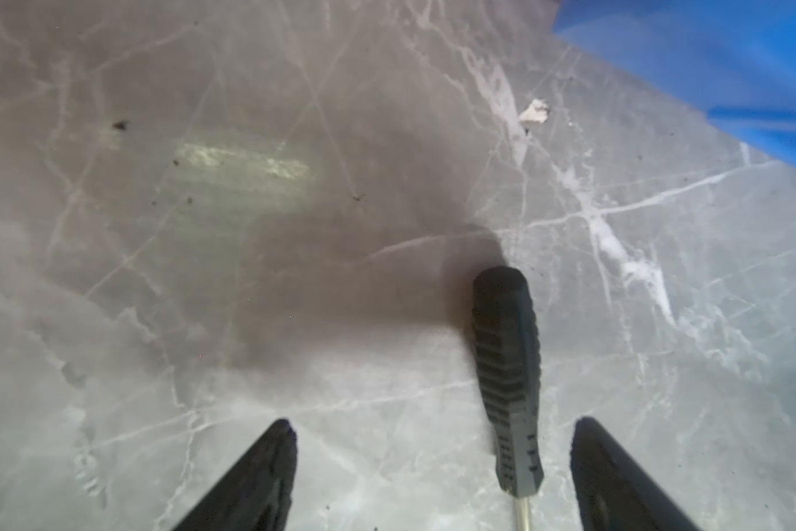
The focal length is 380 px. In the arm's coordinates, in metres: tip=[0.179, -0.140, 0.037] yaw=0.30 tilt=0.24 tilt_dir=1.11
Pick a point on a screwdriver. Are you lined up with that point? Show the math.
Screwdriver: pixel (507, 360)
Going straight down, the gripper lands at: (419, 366)
Error right in the picture ≈ 0.024 m
Error up in the picture ≈ 0.009 m
Picture right, in the arm's axes = (cos(yaw), sin(yaw)) = (cos(0.30), sin(0.30)) = (0.955, 0.296)
Picture up, in the arm's axes = (-sin(yaw), cos(yaw)) = (-0.296, 0.955)
Move = error right × picture right + error up × picture up = 0.024 × (0.955, 0.296) + 0.009 × (-0.296, 0.955) = (0.020, 0.016) m
New position = tip + move = (0.179, -0.140) + (0.020, 0.016) = (0.199, -0.124) m
Length of the move = √(0.020² + 0.016²) = 0.026 m
Lined up (within 0.02 m)? 0.026 ≥ 0.02, so no
